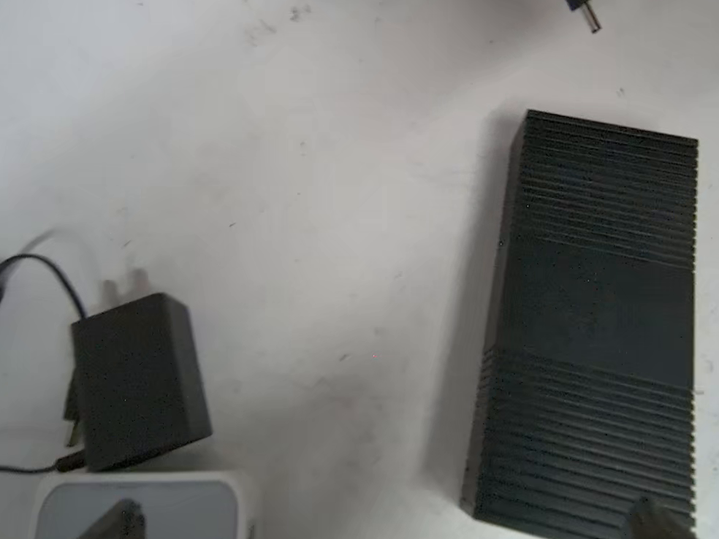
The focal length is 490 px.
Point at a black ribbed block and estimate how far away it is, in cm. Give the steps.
Location: (584, 410)
Opposite edges: (489, 320), (692, 349)
Apparent size = √((692 - 489)² + (349 - 320)²) = 205 px
Physical size ≈ 6.6 cm
Distance from the camera = focal length × physical size / apparent size = 490 × 6.6 / 205 = 15.8 cm
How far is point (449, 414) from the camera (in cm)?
18.3
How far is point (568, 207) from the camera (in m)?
0.180
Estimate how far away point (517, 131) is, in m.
0.222
